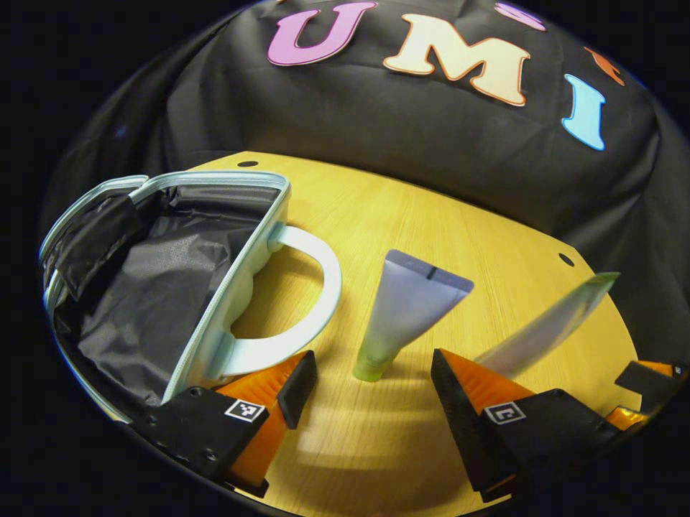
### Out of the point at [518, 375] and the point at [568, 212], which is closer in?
the point at [518, 375]

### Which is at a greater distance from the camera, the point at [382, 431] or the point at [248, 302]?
the point at [248, 302]

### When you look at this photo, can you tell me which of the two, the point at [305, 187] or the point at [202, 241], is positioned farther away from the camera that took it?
the point at [305, 187]

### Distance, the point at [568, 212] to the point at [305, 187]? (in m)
0.671 m

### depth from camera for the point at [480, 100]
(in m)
0.325 m

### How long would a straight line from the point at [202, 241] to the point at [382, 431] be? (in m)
0.260 m

